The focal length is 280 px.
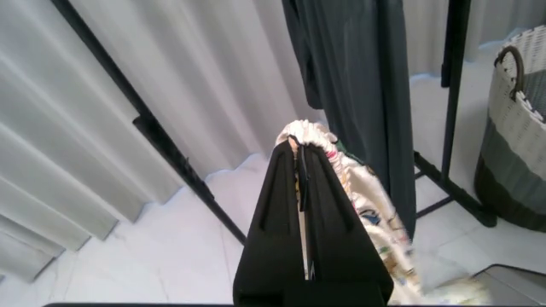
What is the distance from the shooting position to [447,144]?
87.3 cm

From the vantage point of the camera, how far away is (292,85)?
1286 millimetres

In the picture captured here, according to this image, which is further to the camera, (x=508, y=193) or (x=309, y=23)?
(x=508, y=193)

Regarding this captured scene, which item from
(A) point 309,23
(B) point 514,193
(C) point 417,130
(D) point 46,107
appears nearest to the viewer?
(A) point 309,23

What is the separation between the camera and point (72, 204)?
50.83 inches

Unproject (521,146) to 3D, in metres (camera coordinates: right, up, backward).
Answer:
(0.575, 0.018, -0.632)

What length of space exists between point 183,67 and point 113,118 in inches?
14.50

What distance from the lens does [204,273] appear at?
1109 millimetres

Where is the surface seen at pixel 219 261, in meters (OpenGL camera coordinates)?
(-0.208, -0.434, -1.122)

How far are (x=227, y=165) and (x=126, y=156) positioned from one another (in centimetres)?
47.6

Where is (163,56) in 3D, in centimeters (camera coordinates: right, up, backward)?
(-41.3, 37.4, -106.2)

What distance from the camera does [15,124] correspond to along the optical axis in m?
1.018

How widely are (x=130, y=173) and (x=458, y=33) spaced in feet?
4.409

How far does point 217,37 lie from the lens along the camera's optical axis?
108.8cm

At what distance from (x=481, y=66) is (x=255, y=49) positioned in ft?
3.794

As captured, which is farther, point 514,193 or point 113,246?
point 113,246

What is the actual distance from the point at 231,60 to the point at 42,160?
884 mm

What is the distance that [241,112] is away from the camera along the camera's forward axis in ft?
4.262

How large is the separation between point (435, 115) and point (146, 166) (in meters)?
1.383

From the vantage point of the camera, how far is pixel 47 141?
1.097 meters

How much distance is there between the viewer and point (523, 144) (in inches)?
24.59

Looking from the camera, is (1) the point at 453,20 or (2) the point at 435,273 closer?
(1) the point at 453,20

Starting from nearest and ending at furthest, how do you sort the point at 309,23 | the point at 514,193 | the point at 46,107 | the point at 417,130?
the point at 309,23
the point at 514,193
the point at 46,107
the point at 417,130
